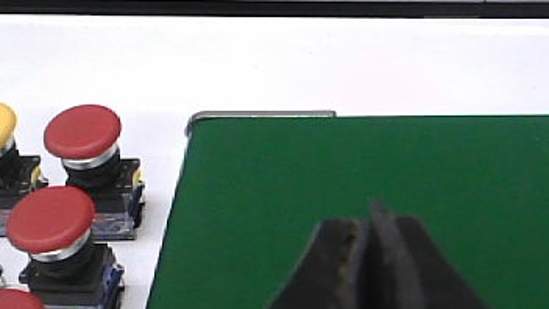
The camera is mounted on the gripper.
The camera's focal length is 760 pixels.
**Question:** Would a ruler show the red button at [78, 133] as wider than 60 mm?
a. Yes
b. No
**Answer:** b.

